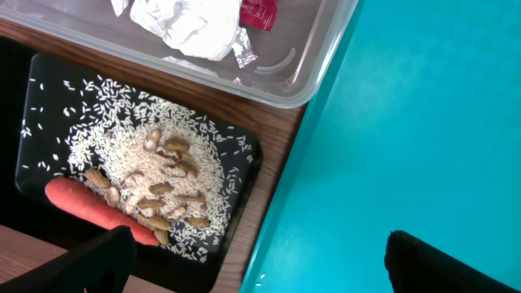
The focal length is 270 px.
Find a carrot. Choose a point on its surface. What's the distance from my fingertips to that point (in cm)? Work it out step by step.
Where the fingertips would meet: at (259, 240), depth ≈ 9.5 cm
Carrot: at (69, 195), depth ≈ 27.8 cm
Ahead = object depth - fingertip depth = 27.8 - 9.5 = 18.3 cm
Right of the fingertips ≈ -20.3 cm
Down from the fingertips ≈ 1.8 cm
Distance = √(ahead² + right² + down²) = √(18.3² + (-20.3)² + 1.8²) = 27.4 cm
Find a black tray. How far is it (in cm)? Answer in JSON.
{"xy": [183, 275], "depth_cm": 29.5}
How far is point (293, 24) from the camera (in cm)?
23.8
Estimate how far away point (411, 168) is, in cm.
26.0
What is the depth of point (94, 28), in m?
0.256
